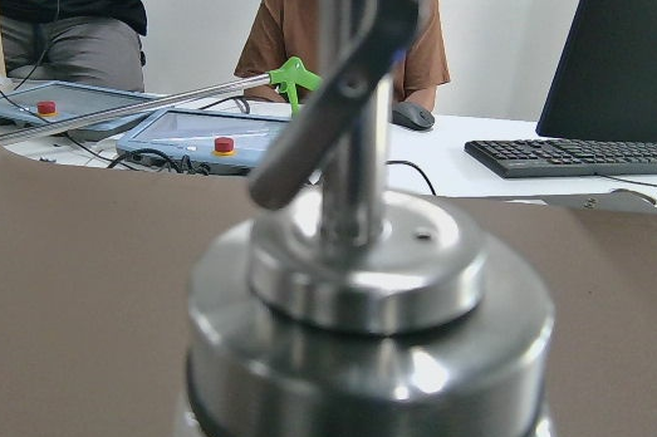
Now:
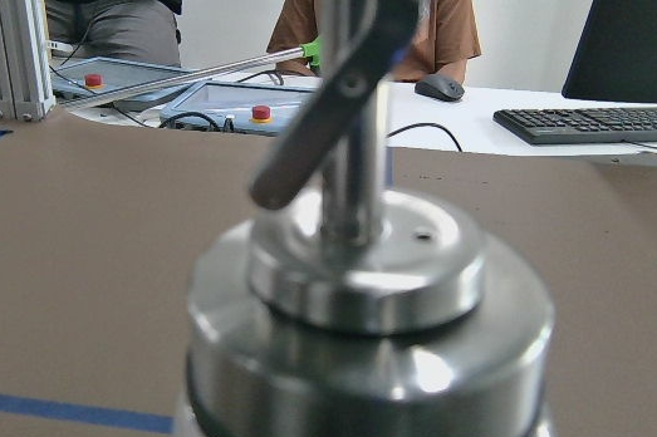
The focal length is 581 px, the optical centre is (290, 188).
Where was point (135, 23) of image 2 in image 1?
[96, 44]
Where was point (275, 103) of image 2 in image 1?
[241, 132]
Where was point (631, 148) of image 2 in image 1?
[605, 185]
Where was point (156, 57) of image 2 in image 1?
[118, 80]
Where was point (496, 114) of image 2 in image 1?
[467, 145]
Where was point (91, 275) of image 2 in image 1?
[9, 359]
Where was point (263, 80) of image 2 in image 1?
[228, 107]
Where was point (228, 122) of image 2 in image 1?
[184, 158]
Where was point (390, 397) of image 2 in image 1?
moved
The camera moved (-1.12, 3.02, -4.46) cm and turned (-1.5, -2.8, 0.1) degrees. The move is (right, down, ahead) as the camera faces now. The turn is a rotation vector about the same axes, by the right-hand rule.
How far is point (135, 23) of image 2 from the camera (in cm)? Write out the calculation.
Match in image 1: (96, 44)
Lens distortion: small
Without the rotation = (96, 44) rotated by (1.5, 2.8, -0.1) degrees = (126, 30)
Disparity in x = 126 - 135 = -9 px, too small to triangulate
Depth by eye: about 147.7 cm
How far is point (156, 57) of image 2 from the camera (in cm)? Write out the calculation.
Match in image 1: (118, 80)
Lens distortion: small
Without the rotation = (118, 80) rotated by (1.5, 2.8, -0.1) degrees = (147, 66)
Disparity in x = 147 - 156 = -9 px, too small to triangulate
Depth by eye: about 143.2 cm
